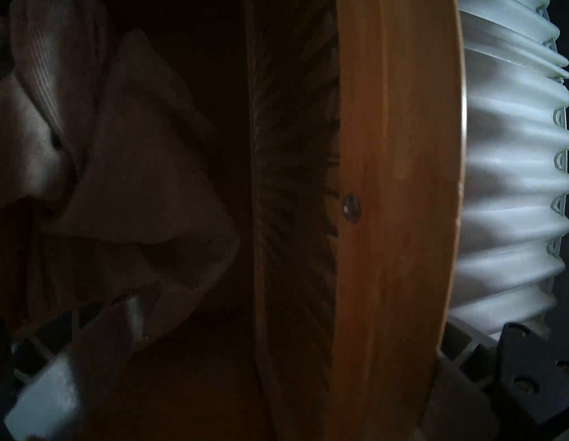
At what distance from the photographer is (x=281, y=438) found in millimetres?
170

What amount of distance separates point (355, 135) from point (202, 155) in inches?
5.25

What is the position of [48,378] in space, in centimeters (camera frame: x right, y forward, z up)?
(-5.1, 4.7, -3.5)

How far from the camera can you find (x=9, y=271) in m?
0.11

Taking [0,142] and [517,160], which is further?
[517,160]

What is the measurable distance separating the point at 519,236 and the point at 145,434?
5.218ft

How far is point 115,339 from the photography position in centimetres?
7.6

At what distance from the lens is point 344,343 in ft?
0.24

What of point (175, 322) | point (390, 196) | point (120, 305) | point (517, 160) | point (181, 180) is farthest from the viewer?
point (517, 160)

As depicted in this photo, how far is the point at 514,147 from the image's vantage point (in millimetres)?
1133

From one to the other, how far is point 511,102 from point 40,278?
1596 millimetres

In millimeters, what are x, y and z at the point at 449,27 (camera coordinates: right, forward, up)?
(31, 45, 35)

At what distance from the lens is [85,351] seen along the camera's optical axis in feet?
0.20

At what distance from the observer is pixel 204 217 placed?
0.518 ft

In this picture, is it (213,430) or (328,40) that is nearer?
(328,40)

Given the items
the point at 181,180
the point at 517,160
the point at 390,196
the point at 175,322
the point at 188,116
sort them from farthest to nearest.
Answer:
the point at 517,160 → the point at 175,322 → the point at 188,116 → the point at 181,180 → the point at 390,196

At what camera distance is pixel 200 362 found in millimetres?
255

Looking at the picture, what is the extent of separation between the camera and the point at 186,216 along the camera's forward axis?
0.15m

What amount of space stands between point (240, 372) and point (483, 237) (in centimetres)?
129.4

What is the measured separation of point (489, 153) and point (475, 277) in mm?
542

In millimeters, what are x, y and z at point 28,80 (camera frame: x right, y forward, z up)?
(-86, 70, 48)

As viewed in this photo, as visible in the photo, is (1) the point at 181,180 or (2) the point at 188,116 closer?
(1) the point at 181,180

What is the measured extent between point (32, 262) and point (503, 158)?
1524 millimetres
